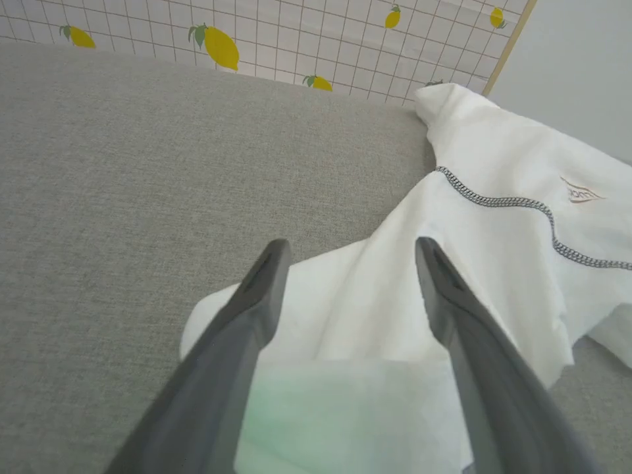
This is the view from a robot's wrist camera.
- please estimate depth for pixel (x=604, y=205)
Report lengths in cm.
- 21.6 cm.
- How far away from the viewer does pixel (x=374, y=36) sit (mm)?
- 723 mm.
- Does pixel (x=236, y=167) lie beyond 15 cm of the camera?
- Yes.
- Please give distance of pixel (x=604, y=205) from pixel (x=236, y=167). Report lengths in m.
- 0.265 m.
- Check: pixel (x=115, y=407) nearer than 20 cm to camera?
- Yes.
